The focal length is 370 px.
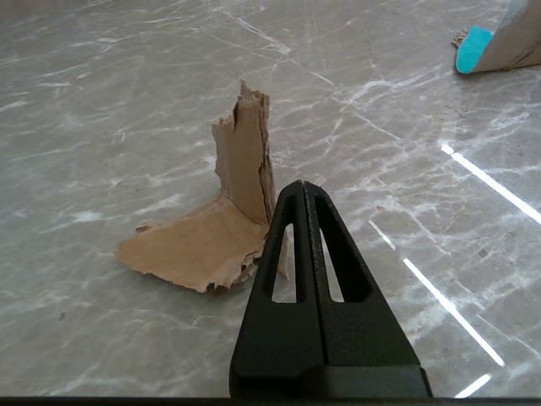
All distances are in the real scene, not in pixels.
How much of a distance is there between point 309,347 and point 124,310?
0.353 feet

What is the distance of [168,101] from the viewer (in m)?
0.247

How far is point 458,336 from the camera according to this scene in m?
0.135

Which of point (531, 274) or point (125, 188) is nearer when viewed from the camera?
point (531, 274)

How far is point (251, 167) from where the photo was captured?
0.472 ft

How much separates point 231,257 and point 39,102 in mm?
208

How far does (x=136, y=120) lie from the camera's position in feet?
0.775

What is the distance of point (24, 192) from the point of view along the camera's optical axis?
20.3 cm

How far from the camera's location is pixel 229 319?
0.146 metres

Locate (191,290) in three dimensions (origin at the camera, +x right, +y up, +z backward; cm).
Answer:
(-3.4, -3.7, -15.6)

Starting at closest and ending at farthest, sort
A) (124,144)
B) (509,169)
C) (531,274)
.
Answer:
(531,274), (509,169), (124,144)

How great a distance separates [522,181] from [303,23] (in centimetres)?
20.6

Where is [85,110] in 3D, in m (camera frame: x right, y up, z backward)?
(-0.126, 0.063, -0.248)

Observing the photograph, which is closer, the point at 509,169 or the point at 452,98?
the point at 509,169

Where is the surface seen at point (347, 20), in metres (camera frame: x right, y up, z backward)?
(0.062, 0.147, -0.296)

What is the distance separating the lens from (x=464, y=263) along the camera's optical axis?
6.06 inches

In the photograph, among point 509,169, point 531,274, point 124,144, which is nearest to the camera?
point 531,274

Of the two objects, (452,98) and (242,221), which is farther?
(452,98)

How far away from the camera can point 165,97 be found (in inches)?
9.85

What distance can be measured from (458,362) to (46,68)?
1.104 ft

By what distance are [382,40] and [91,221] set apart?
0.235 meters

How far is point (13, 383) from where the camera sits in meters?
0.137

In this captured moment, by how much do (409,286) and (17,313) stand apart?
0.547 ft
